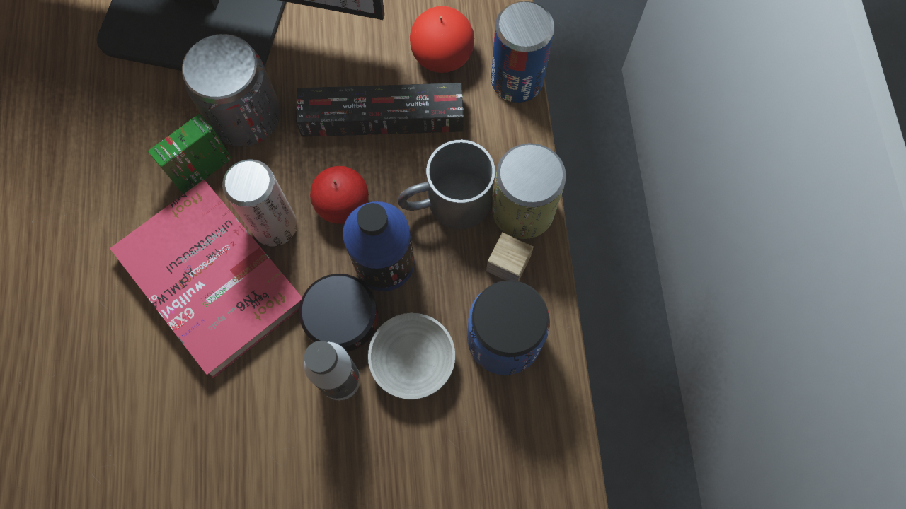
**Question:** How far is the spot at (757, 107) located from the bottle at pixel (379, 245)? Reply in plain English.
**Answer:** In the real scene, the spot at (757, 107) and the bottle at pixel (379, 245) are separated by 60.8 cm, point to point.

**Question:** From the camera's point of view, is the bottle at pixel (379, 245) more than 180 cm away?
**Answer:** No.

**Question:** Find the depth of the box at pixel (190, 153). Reply in plain English.
**Answer:** The camera is separated from the box at pixel (190, 153) by 89.6 cm.

**Question:** In three-dimensional space, how far apart are the spot at (153, 255) and the block at pixel (509, 258)? Reply in plain English.
**Answer:** Taking depth into account, the spot at (153, 255) and the block at pixel (509, 258) are 40.3 cm apart.

